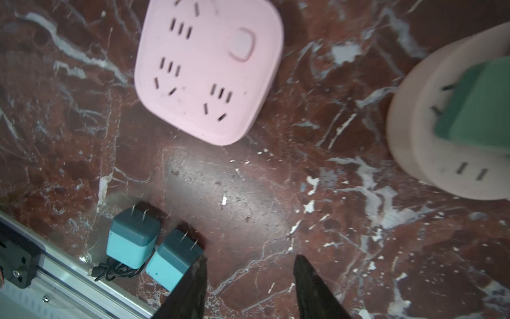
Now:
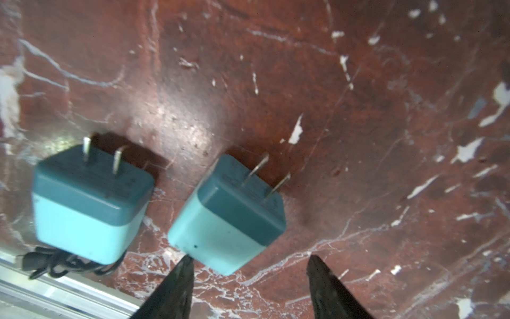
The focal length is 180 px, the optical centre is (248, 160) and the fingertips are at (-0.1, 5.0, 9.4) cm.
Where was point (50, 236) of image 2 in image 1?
[112, 252]
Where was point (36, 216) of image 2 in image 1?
[108, 242]
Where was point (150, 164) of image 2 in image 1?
[159, 216]
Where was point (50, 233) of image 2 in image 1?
[113, 250]
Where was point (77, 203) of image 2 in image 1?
[126, 235]
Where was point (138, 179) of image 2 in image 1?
[153, 223]
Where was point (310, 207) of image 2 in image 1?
[240, 239]
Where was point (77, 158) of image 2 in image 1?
[128, 214]
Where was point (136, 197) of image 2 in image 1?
[151, 232]
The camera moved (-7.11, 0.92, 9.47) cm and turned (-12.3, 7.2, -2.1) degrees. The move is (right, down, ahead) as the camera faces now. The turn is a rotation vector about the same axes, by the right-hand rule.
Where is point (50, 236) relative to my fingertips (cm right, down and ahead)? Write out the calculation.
In image 1: (112, 252)
Lens distortion: small
Without the rotation = (112, 252) rotated by (12.3, -7.2, 2.1) degrees = (84, 209)
Disparity in x = 84 - 50 = 34 px
Pixels from centre = 84 - 248 = -164 px
Depth = (focal length · move right - pixels from centre · move ahead) / disparity = (180 · (-7.11) - (-164) · 9.47) / 34 = (-1279.8 - (-1553.08)) / 34 = 273.28 / 34 = 8.0 cm
Right of the camera ≈ -8.9 cm
Down from the camera ≈ 3.1 cm
Offset = (right, down, depth) - fingertips = (-8.9, 3.1, 8.0) - (-0.1, 5.0, 9.4) = (-8.8, -1.9, -1.4) cm
Would closing now pinch that exact spot? no
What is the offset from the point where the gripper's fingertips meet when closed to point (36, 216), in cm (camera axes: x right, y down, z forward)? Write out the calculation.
In image 1: (108, 242)
Lens distortion: small
Without the rotation = (108, 242) rotated by (12.3, -7.2, 2.1) degrees = (78, 200)
Disparity in x = 78 - 36 = 42 px
Pixels from centre = 78 - 248 = -170 px
Depth = (focal length · move right - pixels from centre · move ahead) / disparity = (180 · (-7.11) - (-170) · 9.47) / 42 = (-1279.8 - (-1609.9)) / 42 = 330.1 / 42 = 7.9 cm
Right of the camera ≈ -9.3 cm
Down from the camera ≈ 2.3 cm
Offset = (right, down, depth) - fingertips = (-9.3, 2.3, 7.9) - (-0.1, 5.0, 9.4) = (-9.2, -2.7, -1.5) cm
Would closing now pinch that exact spot? no
